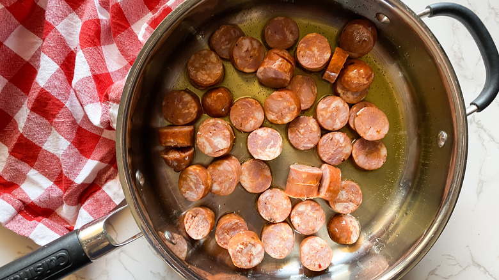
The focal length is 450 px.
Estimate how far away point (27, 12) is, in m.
0.389
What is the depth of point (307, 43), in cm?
40.4
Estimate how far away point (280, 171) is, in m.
0.422
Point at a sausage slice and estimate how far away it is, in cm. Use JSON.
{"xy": [205, 69], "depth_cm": 40.0}
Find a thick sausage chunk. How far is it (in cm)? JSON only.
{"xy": [224, 174], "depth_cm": 40.0}
